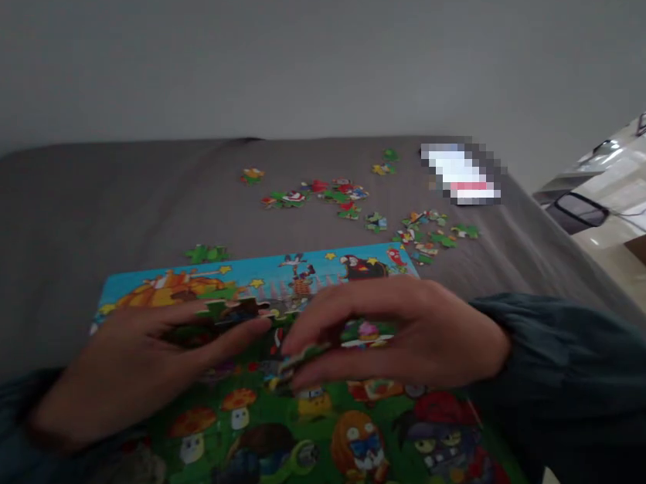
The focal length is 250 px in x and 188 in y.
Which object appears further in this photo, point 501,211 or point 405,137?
point 405,137

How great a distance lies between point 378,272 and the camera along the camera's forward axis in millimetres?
267

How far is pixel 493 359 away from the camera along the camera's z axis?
0.381ft

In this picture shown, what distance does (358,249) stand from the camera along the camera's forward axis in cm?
28.7

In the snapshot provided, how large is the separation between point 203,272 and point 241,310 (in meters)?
0.118

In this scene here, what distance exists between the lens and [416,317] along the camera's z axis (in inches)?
4.22

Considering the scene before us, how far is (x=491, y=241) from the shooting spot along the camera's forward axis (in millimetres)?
303

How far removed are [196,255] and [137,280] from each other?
56 mm

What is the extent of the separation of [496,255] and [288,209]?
0.899 ft

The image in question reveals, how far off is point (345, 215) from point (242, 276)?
15.3 centimetres

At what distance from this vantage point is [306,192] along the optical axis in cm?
33.5

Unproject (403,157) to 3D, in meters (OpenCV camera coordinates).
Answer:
(0.132, -0.183, 0.392)

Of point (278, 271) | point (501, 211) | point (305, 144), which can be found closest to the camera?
point (278, 271)

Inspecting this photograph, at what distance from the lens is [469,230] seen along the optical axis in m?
0.312

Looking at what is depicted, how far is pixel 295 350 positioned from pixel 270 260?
173 mm

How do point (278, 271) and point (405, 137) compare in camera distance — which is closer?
point (278, 271)

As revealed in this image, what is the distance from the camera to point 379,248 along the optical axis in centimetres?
28.8

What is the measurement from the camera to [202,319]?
0.165 metres

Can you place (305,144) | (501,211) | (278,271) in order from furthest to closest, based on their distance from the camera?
(305,144)
(501,211)
(278,271)

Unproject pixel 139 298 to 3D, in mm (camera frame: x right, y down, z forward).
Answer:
(-162, 68, 242)

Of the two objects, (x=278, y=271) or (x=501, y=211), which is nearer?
(x=278, y=271)

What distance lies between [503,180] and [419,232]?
0.219m

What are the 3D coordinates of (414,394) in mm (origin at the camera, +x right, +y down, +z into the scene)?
(77, 169, 196)
